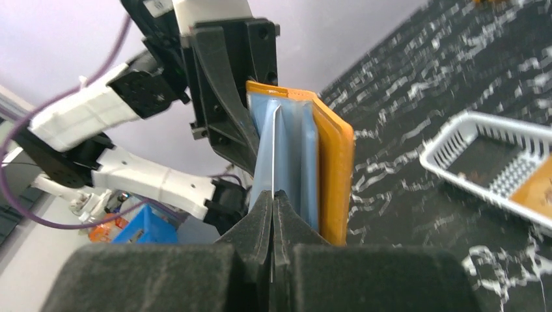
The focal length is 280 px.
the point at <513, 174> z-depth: 35.3 cm
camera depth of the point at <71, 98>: 36.9 cm
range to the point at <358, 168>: 53.3 cm
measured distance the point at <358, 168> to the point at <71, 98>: 46.6 cm
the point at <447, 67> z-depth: 54.5 cm
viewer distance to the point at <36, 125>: 38.8 cm
